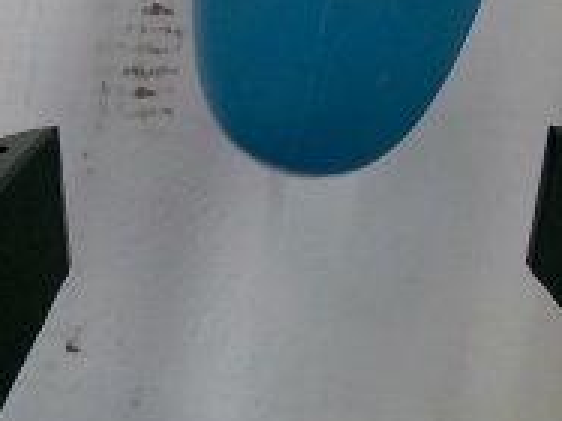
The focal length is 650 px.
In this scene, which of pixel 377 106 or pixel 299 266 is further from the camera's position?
pixel 299 266

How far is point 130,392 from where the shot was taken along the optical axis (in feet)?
1.098

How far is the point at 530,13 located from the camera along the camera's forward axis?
0.353 m

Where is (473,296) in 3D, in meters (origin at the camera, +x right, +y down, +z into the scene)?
(0.099, 0.044, 0.349)

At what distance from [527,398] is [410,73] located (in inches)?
11.33

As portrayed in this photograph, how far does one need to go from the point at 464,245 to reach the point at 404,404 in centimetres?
8.7

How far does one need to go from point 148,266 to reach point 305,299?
8.2cm

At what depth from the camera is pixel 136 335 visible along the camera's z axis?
0.335 meters

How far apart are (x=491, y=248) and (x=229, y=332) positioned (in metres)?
0.143

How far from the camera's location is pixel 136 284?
0.336 meters

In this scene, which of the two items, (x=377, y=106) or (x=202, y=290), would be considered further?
(x=202, y=290)

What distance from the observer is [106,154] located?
336 millimetres

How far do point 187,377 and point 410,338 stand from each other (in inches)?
4.54

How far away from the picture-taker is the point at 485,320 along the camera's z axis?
0.349 m

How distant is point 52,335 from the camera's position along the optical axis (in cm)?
33.3

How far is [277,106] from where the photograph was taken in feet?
0.371

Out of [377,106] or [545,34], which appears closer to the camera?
[377,106]

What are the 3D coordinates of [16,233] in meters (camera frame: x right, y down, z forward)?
(-0.036, 0.003, 0.087)

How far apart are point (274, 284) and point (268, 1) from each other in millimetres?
248

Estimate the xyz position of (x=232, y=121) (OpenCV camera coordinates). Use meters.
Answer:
(-0.009, -0.017, 0.121)

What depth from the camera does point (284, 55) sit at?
10.6 centimetres
